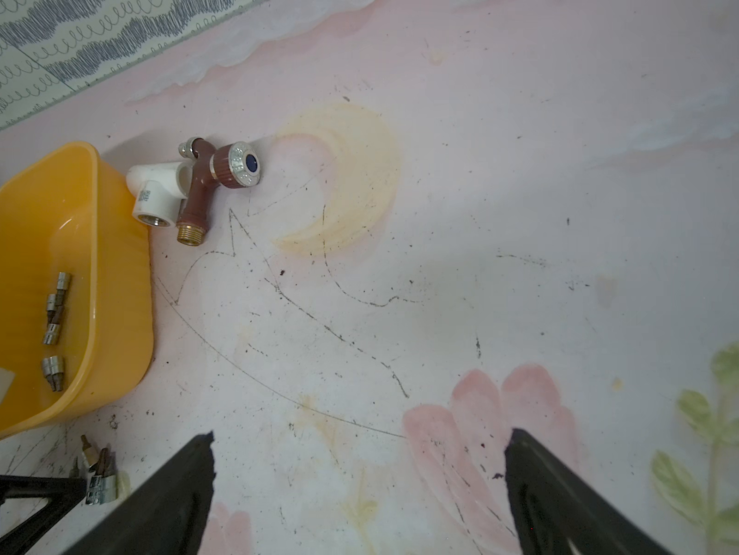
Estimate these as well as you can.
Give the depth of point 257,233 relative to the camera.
0.289 m
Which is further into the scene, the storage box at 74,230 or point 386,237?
the storage box at 74,230
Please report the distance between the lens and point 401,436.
0.215 m
